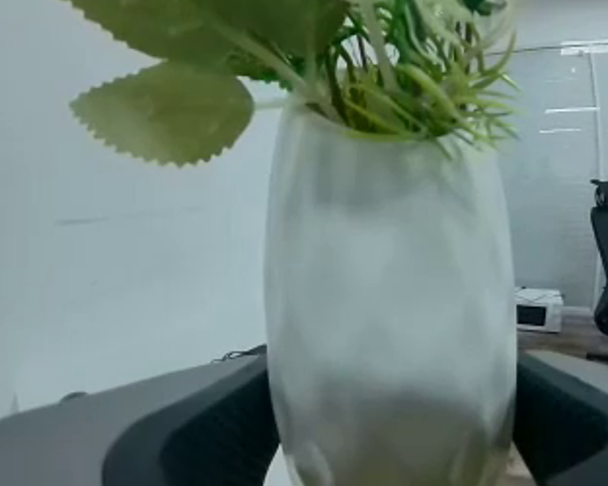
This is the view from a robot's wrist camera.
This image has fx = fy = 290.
From this vantage point, how far off is the surface at <579, 268>? ~1.90 m.
distance from camera to the surface at <589, 79>? ~1.55 m.
Straight-line distance, the surface at <137, 268> to the surface at <579, 268>? ~3.09 m.
In this picture, how far from the camera is the surface at <587, 49>? ~1.49 m.
Of the two, the surface at <575, 340> and the surface at <137, 268>, which one is farther back? The surface at <575, 340>.
the depth at the surface at <546, 319>? ~1.84 m.
